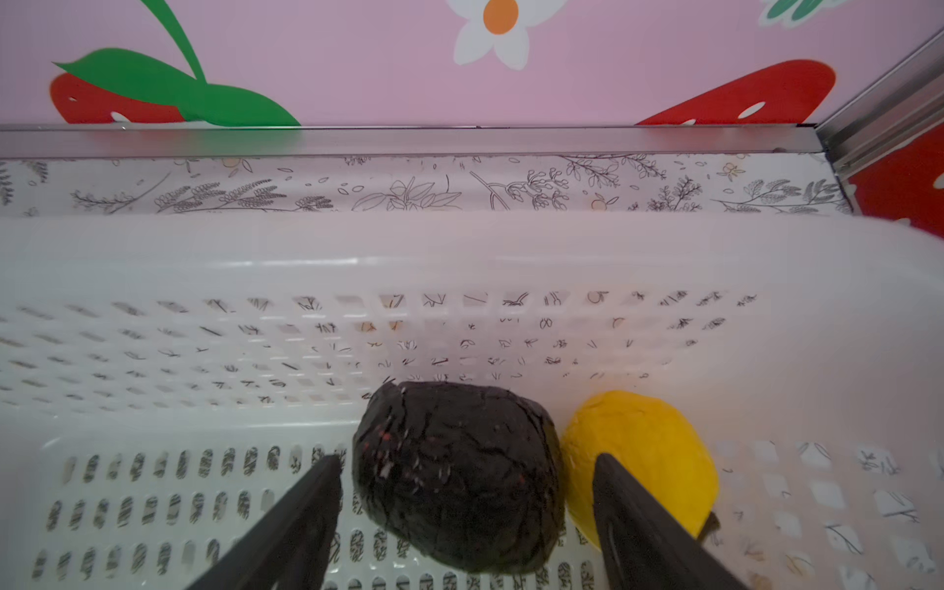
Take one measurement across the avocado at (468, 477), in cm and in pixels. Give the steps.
Real size ≈ 6.6 cm
Opposite edges: (352, 470), (566, 484)
Size in the image = sqrt((566 - 352)^2 + (484 - 470)^2) = 214 px
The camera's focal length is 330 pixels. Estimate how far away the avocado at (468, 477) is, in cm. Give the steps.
Depth = focal length * real size / size in the image = 330 * 6.6 / 214 = 10.2 cm
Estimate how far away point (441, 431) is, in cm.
10.1
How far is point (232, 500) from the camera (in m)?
0.141
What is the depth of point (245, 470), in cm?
14.5
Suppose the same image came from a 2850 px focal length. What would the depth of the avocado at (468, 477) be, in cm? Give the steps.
Depth = focal length * real size / size in the image = 2850 * 6.6 / 214 = 87.9 cm
